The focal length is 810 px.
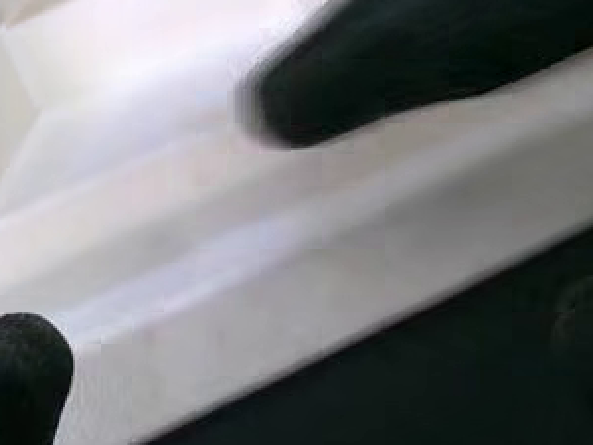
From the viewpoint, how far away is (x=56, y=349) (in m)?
0.095

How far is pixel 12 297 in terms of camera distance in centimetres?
15.8

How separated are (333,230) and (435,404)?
3.8 centimetres

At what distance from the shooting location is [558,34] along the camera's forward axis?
10.0 cm

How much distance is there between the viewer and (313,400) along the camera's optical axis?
15.6 cm

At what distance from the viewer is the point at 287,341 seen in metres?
0.161

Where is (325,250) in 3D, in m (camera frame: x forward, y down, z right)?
(0.156, 0.005, 0.005)

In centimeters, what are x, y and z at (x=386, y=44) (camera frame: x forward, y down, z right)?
(10.2, -2.3, 1.1)

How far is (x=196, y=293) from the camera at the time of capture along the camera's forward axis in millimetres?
153

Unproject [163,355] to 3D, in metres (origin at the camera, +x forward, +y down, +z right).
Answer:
(0.153, 0.025, -0.025)

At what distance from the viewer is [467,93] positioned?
0.350 ft

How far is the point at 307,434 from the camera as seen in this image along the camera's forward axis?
0.152 metres

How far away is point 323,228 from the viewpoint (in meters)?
0.154
